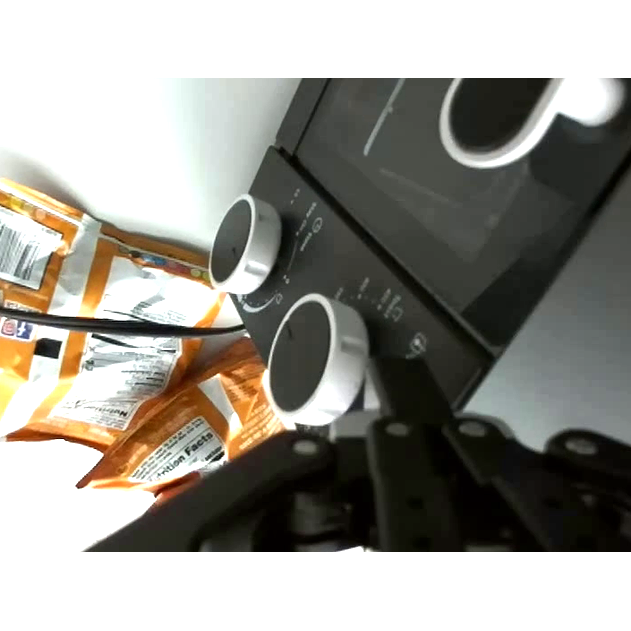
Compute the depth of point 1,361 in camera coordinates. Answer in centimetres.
About 31.0 centimeters

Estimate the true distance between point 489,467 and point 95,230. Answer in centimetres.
About 24.6 centimeters

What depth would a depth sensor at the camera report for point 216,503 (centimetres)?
About 10.2 centimeters

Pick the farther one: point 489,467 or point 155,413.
Point 155,413

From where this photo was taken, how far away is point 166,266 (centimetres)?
About 33.4 centimeters

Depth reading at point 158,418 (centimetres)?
About 35.0 centimeters

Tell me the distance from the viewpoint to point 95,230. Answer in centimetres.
About 30.9 centimeters

